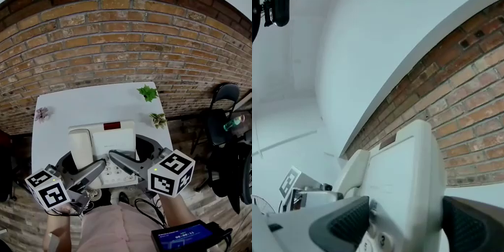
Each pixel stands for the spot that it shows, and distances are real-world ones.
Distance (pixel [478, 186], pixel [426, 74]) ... 24.0 inches
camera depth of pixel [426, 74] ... 19.0 inches
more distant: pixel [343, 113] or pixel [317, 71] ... Pixel [317, 71]
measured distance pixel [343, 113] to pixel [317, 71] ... 56.5 inches
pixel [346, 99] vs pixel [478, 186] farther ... Pixel [346, 99]
